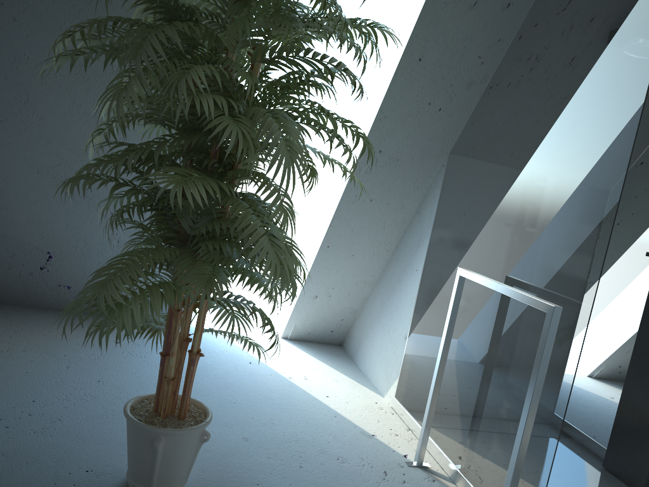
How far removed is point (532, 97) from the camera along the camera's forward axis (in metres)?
2.23

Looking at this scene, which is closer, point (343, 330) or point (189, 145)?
point (189, 145)

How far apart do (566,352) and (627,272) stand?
4.50 ft

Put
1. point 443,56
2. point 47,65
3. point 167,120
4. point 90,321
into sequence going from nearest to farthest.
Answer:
point 47,65
point 167,120
point 443,56
point 90,321

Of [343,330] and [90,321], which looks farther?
[343,330]

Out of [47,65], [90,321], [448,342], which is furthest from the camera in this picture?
[90,321]

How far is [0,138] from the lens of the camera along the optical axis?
261 cm

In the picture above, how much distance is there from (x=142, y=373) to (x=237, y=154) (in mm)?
1666

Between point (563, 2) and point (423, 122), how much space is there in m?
0.80

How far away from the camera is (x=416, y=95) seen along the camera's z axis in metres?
2.61

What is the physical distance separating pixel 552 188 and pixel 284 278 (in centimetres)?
110

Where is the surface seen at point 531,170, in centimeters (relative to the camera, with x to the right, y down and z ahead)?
(79, -28, 215)

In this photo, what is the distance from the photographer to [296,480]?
6.78 feet

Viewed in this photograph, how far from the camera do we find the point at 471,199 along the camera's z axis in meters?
2.56

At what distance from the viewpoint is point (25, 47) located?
91.4 inches

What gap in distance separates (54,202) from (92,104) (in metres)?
0.66

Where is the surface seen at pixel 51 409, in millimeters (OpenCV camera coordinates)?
(-1084, 657, 2229)

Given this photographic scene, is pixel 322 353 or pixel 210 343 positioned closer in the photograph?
pixel 210 343

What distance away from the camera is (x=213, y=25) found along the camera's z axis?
71.3 inches

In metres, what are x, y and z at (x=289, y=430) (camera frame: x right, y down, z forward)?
(-0.15, 0.82, 2.47)

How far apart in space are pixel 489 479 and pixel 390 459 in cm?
46

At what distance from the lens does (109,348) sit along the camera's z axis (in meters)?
3.01

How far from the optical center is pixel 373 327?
344cm
